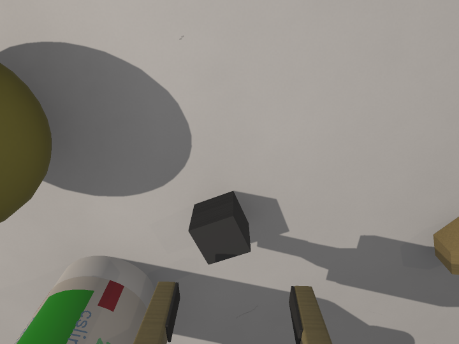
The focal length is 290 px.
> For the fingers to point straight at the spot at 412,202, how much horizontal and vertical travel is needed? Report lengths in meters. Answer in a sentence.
Go 0.086 meters right and 0.013 meters up.
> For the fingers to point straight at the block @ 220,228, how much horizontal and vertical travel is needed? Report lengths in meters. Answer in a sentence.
Go 0.007 meters left and 0.014 meters up.
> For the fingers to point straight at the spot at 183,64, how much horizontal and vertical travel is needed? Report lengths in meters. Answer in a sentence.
Go 0.021 meters left and 0.077 meters up.
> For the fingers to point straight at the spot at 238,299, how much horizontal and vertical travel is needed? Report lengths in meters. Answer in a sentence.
Go 0.002 meters right and 0.055 meters down.
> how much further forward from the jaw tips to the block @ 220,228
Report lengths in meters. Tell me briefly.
0.021 meters more.
